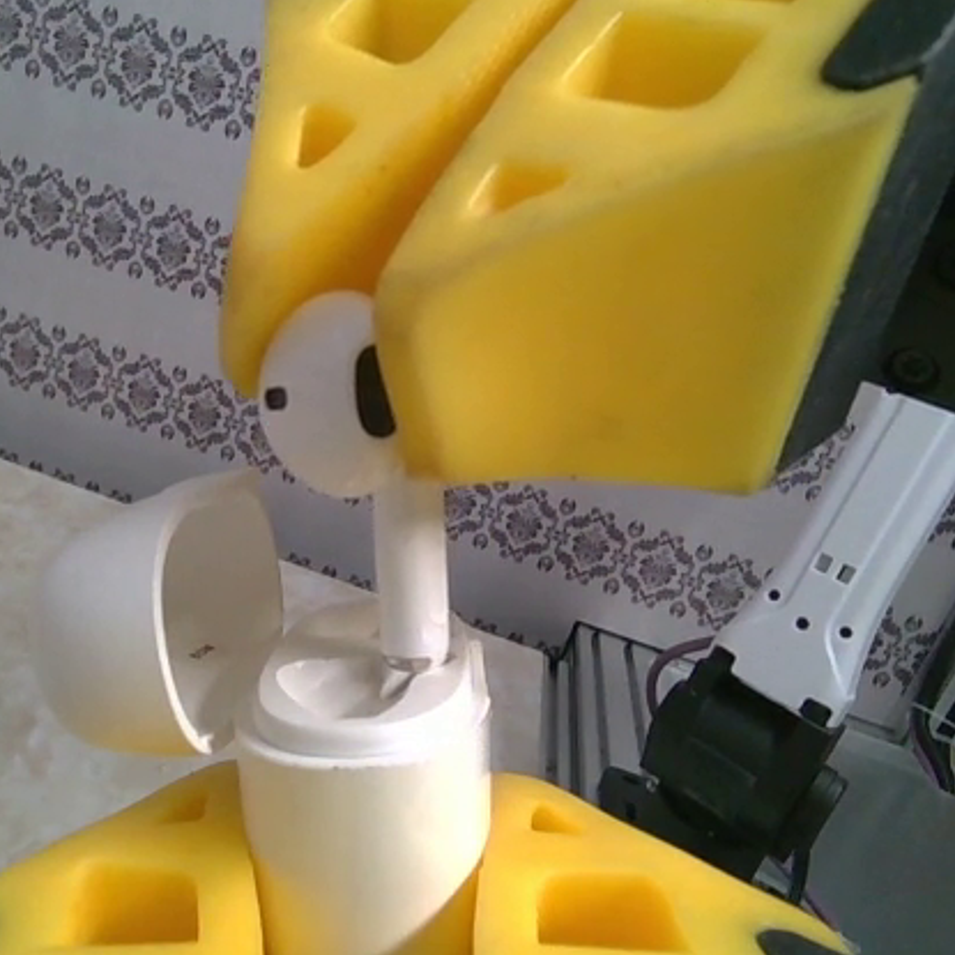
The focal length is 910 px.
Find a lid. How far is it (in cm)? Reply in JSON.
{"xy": [157, 633], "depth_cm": 6.8}
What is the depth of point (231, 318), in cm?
7.1
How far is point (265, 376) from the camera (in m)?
0.07
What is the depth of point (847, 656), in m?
0.41
